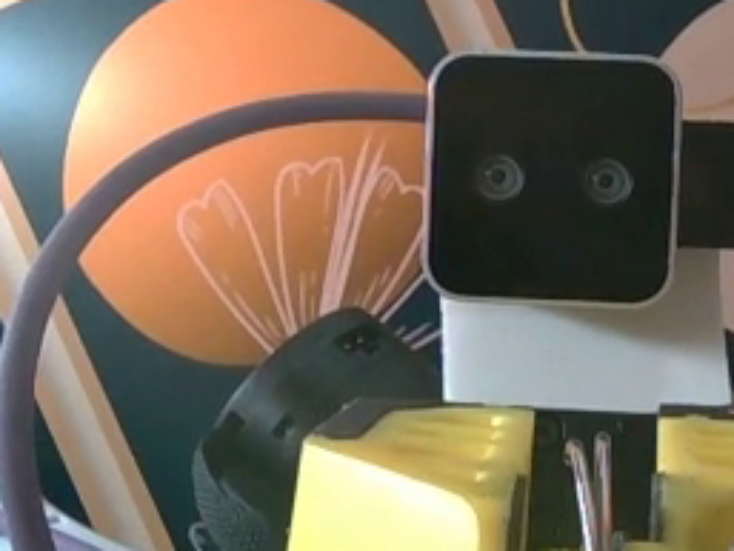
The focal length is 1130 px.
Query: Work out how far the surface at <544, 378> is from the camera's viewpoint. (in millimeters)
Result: around 187 millimeters
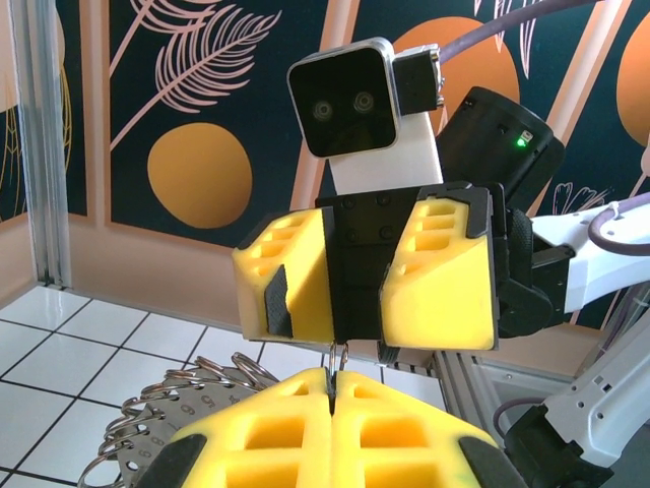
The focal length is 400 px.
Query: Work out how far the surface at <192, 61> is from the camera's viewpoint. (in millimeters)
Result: around 593 millimeters
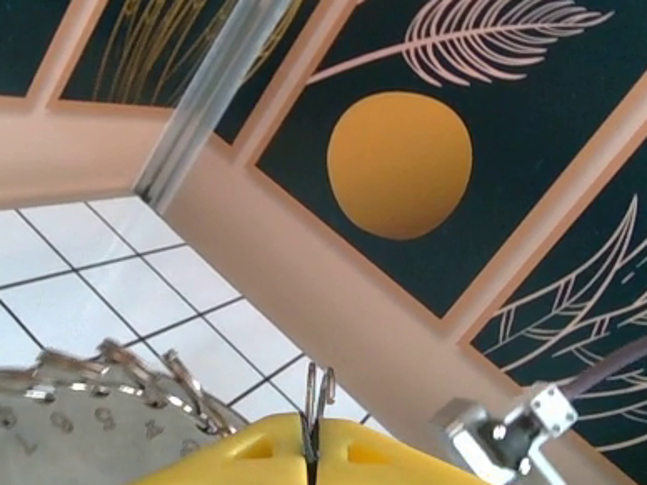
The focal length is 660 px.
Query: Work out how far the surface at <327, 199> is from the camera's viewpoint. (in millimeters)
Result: around 833 millimeters
